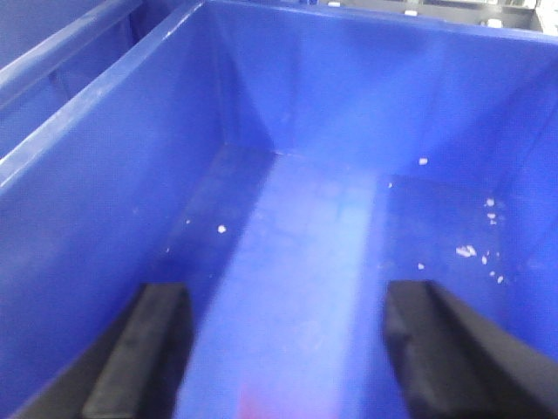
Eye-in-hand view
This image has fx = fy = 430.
End effector frame, image vertical: up or down toward the red block at (261, 406)? Answer: down
Relative to the hand, does the red block at (261, 406) fall on the left or right? Answer: left
How far is it, along the gripper's heading, from the fingertips to the red block at (261, 406)? Use centimetres. Answer: 13.1 centimetres
